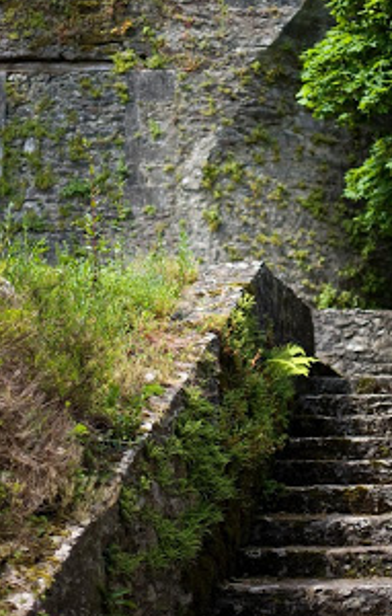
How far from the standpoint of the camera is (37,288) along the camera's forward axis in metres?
7.25

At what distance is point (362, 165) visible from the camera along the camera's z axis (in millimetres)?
11886

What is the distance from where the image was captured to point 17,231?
1262 centimetres

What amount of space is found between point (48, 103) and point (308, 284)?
3294 millimetres

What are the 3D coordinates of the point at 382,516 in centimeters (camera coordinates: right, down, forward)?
(106, 118, 711)

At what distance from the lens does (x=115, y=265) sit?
386 inches

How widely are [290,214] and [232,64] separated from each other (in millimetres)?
1613

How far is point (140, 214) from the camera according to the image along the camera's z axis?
489 inches

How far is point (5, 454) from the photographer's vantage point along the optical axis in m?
5.43

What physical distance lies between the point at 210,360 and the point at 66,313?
0.92 metres

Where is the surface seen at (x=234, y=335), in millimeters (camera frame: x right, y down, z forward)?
(246, 174, 7886)

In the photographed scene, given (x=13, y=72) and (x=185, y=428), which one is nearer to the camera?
(x=185, y=428)

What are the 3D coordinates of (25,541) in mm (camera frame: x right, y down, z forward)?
(-687, 939, 5088)

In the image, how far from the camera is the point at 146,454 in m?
6.14

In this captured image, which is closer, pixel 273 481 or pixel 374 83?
pixel 273 481

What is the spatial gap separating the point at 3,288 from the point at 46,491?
184 centimetres

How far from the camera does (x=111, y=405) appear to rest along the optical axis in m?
6.21

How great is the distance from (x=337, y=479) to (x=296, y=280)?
15.2 feet

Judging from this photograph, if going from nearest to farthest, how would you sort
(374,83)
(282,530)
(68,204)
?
(282,530) → (374,83) → (68,204)

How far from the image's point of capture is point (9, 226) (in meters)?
12.5

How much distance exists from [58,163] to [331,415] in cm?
518

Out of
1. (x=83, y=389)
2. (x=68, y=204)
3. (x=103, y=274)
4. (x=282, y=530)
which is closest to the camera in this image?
(x=83, y=389)
